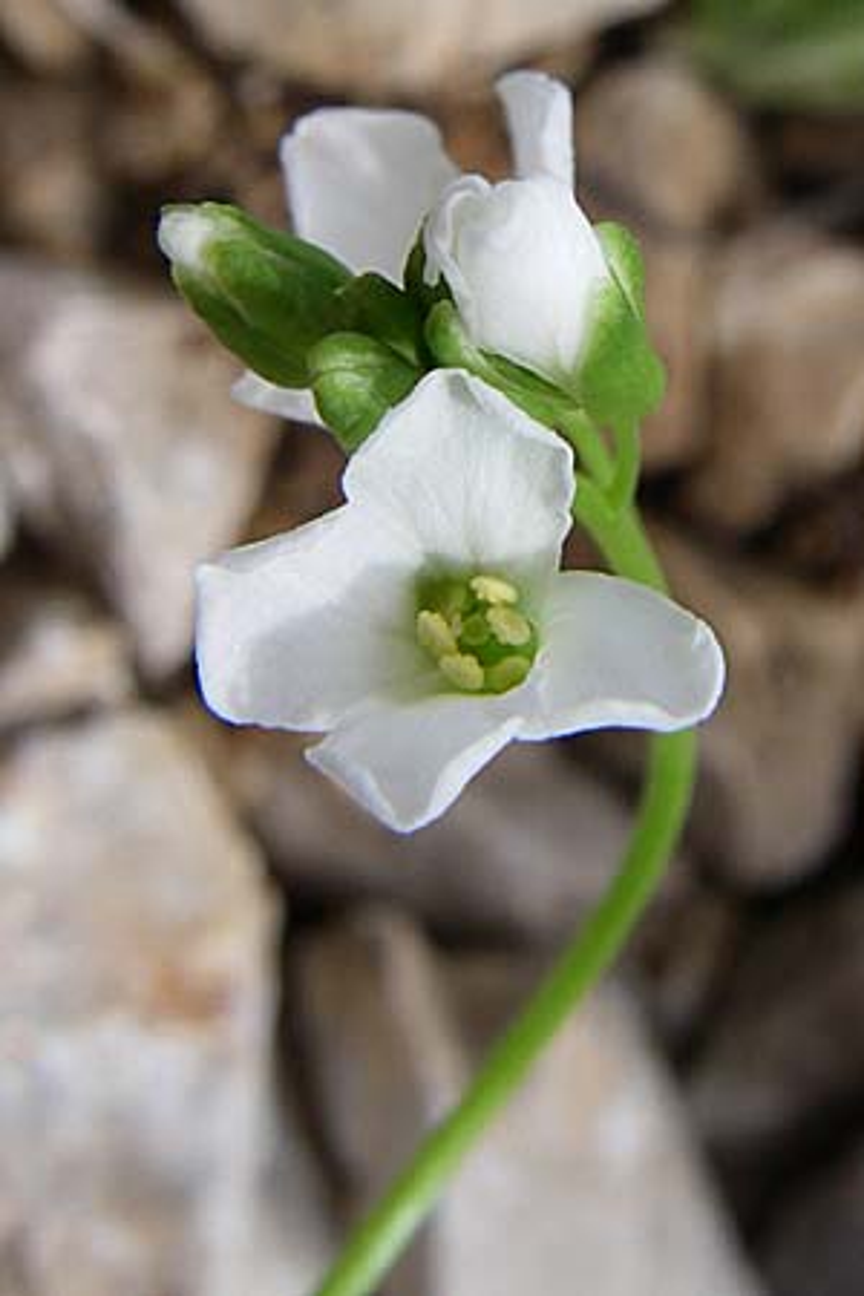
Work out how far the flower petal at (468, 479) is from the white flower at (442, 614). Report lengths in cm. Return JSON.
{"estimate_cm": 0.5}

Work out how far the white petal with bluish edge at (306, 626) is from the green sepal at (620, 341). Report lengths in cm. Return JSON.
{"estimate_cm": 1.0}

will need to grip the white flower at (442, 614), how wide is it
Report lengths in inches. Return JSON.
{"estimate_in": 0.4}

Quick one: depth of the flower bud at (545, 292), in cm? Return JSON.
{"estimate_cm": 8.2}

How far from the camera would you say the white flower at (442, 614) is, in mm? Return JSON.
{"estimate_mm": 86}

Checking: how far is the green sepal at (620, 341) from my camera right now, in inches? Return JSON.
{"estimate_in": 3.3}

